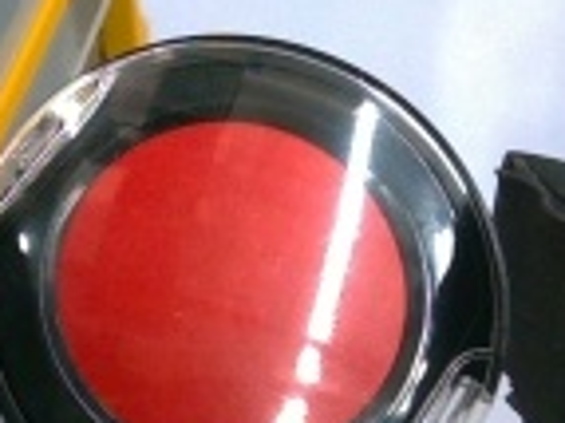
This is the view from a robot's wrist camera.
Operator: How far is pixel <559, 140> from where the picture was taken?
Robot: Somewhere near 39.6 cm.
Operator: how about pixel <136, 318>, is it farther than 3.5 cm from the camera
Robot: Yes.
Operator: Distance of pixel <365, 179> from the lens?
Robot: The depth is 9.0 cm.
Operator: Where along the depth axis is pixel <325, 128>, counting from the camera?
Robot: Roughly 9.1 cm.
